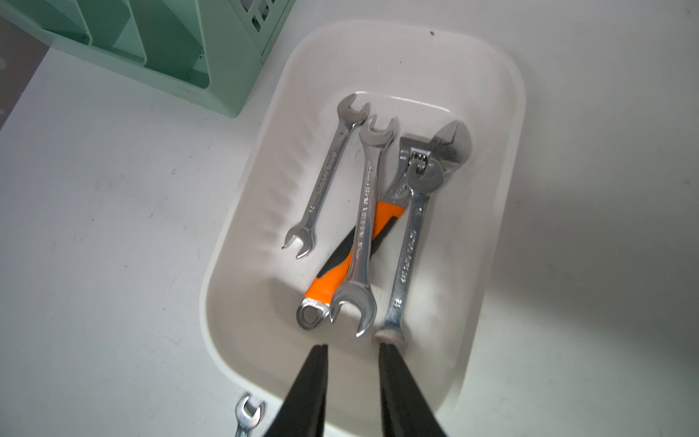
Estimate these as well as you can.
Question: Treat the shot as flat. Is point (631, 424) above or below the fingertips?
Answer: Below.

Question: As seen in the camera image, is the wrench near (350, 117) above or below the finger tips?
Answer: Above.

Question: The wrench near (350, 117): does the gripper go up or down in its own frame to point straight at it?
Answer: Up.

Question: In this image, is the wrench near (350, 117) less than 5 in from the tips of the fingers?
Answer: Nope.

